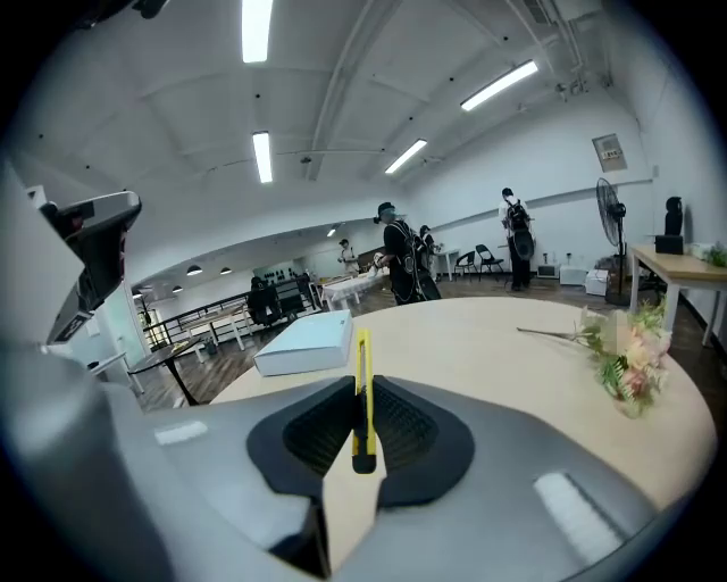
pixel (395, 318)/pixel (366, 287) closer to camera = Pixel (395, 318)
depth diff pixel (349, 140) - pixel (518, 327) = 2.45 m
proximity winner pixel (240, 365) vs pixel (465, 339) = Pixel (465, 339)
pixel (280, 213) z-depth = 3.62 m
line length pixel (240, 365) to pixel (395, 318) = 2.53 m
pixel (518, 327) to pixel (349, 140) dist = 4.03 m
